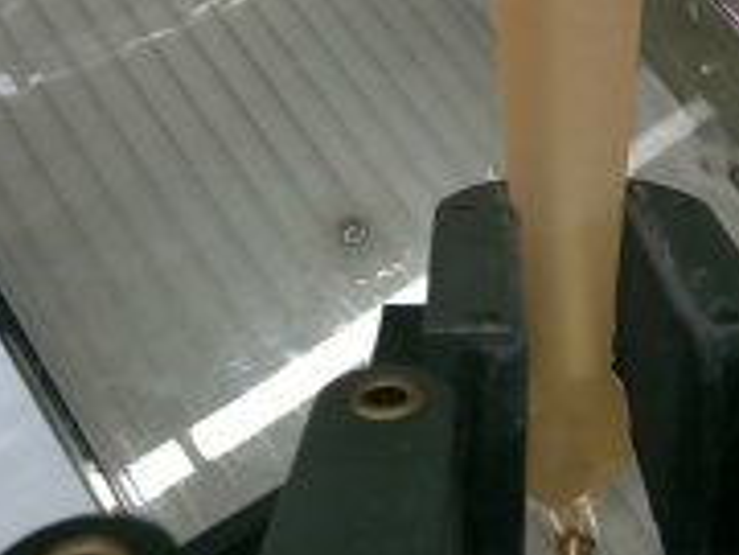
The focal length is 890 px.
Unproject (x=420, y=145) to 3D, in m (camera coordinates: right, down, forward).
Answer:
(0.015, -0.037, 0.248)

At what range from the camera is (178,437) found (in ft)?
0.700

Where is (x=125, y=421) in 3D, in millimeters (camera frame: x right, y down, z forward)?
(-54, 32, 214)

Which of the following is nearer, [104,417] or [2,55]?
[104,417]

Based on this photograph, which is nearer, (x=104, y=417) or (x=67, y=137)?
(x=104, y=417)

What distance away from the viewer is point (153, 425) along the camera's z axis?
0.702ft

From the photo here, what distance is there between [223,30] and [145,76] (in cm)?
2.6

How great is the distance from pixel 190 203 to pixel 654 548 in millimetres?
143

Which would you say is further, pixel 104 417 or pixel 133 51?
pixel 133 51

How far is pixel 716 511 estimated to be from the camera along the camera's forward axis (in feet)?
0.240

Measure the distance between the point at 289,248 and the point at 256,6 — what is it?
0.077m

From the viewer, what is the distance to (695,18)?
19.0 cm

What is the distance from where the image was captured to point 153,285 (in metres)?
0.227

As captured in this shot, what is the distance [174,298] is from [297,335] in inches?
1.22

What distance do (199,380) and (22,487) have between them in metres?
0.042

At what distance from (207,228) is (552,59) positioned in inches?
6.57

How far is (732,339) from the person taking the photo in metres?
0.070

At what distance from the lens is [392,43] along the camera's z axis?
26.0 cm

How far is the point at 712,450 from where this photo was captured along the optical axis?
72 mm

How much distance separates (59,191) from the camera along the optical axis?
0.234 metres

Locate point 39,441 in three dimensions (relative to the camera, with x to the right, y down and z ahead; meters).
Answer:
(-0.072, 0.036, 0.213)
